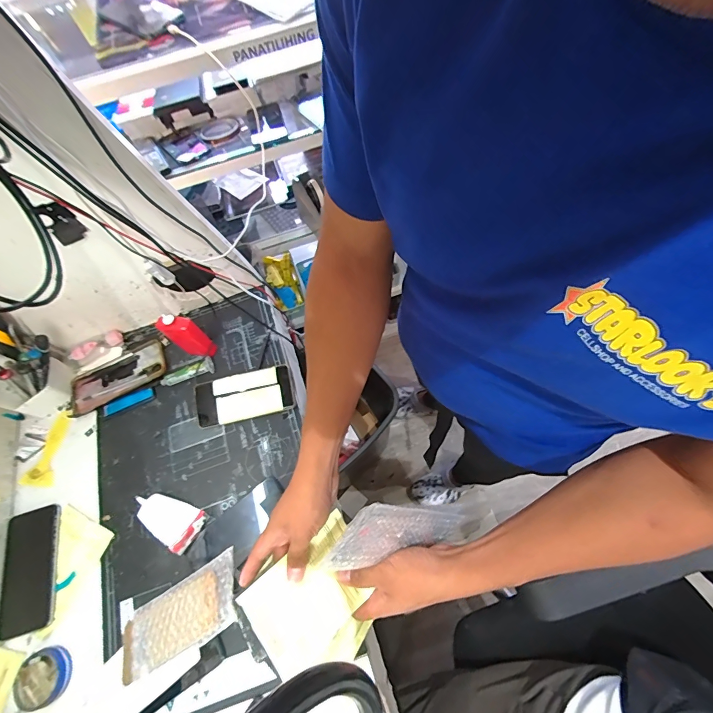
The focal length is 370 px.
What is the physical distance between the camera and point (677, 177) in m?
0.131

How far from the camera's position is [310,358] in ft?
1.353

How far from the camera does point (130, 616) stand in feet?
1.644

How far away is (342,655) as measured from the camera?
457mm

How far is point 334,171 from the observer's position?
0.305m

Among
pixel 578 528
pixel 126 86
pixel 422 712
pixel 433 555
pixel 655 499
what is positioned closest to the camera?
pixel 655 499

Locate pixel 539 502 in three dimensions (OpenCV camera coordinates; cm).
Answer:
(18.9, 15.1, 38.7)

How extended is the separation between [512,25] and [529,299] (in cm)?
11.6

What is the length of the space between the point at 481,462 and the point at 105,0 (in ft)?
4.471

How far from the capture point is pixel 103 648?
1.595 feet

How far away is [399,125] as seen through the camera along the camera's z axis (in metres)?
0.201

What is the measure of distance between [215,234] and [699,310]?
0.588m

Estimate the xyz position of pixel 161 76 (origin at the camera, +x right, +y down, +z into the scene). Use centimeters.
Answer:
(-28.3, -40.7, 54.5)

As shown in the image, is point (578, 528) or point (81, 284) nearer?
point (578, 528)

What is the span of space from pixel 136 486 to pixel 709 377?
0.669 m

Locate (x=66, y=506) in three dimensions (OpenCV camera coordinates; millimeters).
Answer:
(-437, 226, 564)

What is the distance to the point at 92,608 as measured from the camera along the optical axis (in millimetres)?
509

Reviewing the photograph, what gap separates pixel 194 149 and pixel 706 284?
87.6 cm

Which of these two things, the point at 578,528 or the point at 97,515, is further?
the point at 97,515

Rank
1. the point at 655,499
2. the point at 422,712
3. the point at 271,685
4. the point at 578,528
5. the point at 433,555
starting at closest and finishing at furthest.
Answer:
the point at 655,499 → the point at 578,528 → the point at 433,555 → the point at 271,685 → the point at 422,712

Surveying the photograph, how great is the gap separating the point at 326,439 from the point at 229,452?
23.2cm

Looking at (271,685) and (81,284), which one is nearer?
(271,685)

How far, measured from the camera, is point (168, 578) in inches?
20.33
